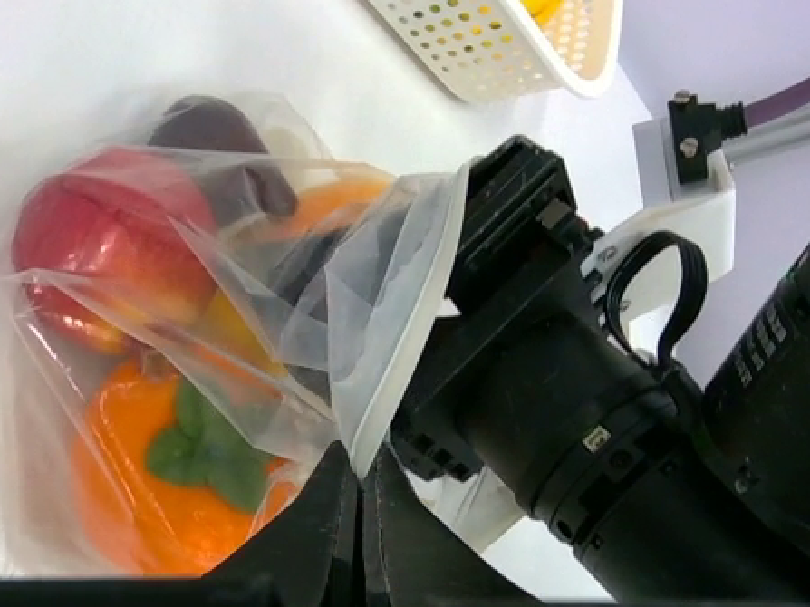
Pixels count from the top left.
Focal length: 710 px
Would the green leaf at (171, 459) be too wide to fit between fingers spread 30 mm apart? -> No.
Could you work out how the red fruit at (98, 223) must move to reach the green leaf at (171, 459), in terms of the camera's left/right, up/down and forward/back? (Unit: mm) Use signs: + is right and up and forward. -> [18, -76, 19]
